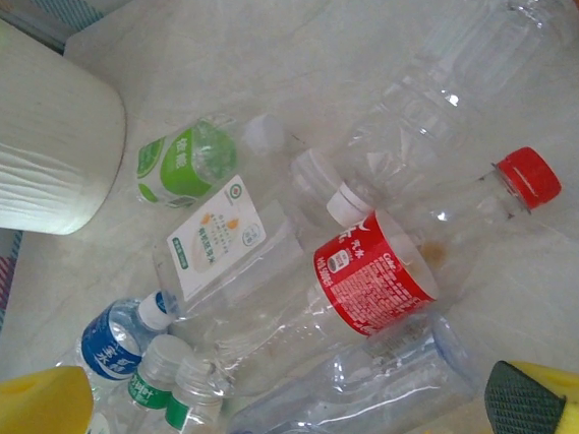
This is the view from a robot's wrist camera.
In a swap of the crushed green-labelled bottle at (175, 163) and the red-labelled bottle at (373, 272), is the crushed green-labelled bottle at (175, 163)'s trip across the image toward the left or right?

right

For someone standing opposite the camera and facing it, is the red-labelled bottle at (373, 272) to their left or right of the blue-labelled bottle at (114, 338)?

left

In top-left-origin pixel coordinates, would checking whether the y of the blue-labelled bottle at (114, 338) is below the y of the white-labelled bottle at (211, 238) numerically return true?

no

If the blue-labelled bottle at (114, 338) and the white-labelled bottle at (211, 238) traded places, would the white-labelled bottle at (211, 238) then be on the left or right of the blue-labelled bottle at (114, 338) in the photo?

left

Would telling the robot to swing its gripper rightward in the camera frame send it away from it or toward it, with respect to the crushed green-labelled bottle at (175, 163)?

away from it

